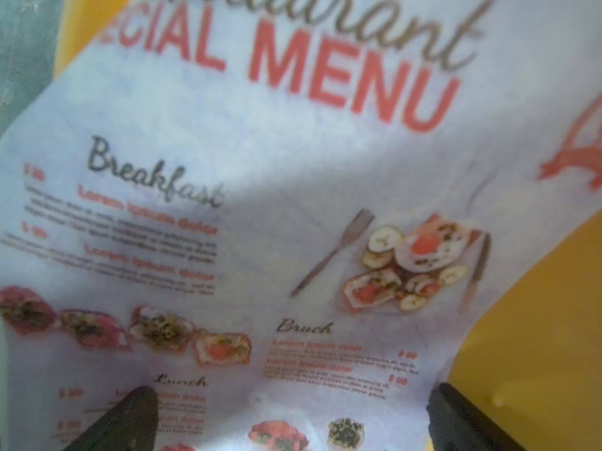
Q: What's the lateral misalignment of the yellow tray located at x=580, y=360 relative to the jaws, in inches? No need to be exact. Tell me briefly.
A: Should be 3 inches to the right.
Q: In the wrist camera, up or down from the end effector centerline, how far is the paper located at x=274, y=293, in inches? No need to be exact. Tell me briefly.
A: The paper is 1 inch up.
Q: Tell me whether the yellow tray is above or below the gripper axis in the wrist view, and how far. (in inches) No need to be exact. Tell me briefly.
A: A correction of 1 inch up.
